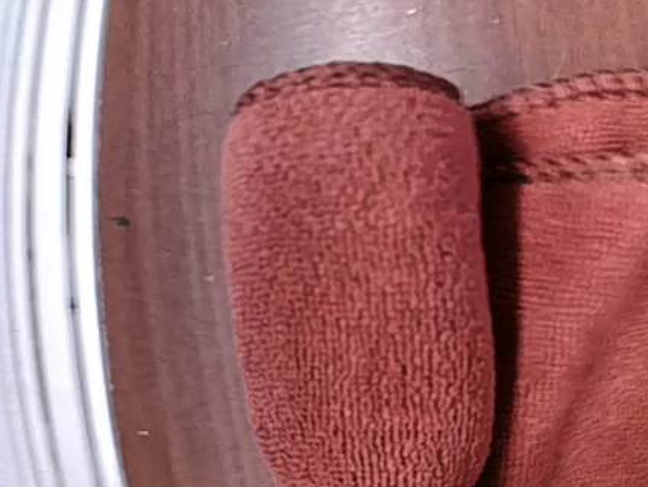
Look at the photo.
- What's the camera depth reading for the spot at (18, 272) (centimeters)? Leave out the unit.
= 19.0
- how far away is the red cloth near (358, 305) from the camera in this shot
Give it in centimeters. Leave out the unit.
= 7.4
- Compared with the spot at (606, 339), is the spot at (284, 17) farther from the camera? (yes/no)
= yes
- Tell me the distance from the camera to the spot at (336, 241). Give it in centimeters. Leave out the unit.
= 7.5
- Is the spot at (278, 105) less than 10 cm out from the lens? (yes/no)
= yes
